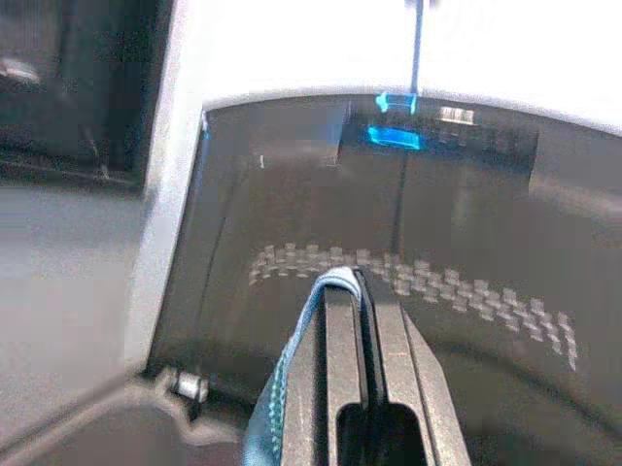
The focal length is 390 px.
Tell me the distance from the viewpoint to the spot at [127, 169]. 55.1 centimeters.
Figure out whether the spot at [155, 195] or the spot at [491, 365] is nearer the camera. The spot at [491, 365].
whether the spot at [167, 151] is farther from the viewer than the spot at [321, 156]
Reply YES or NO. YES.
